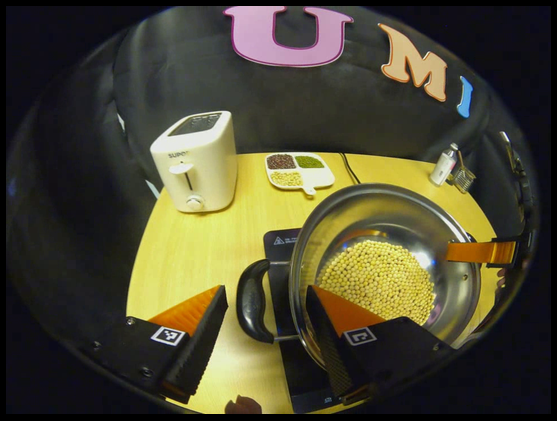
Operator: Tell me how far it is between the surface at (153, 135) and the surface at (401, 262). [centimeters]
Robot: 61.3
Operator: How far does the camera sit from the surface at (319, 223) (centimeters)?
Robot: 16.3
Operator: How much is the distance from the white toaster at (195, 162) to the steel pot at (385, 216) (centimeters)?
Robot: 26.8
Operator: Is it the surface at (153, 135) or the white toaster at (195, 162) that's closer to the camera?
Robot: white toaster at (195, 162)
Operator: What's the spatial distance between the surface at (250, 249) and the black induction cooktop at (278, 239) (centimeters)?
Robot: 5.9
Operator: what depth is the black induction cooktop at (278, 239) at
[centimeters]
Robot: 23.2
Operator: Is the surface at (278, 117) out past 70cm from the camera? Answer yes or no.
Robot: No
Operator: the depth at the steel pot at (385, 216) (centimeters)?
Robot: 20.8
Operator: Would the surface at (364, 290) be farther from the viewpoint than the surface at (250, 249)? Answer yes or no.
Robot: No
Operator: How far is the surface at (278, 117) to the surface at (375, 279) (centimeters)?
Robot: 43.4
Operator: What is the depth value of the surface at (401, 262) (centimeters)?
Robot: 19.3
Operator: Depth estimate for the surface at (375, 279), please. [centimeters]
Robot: 18.0
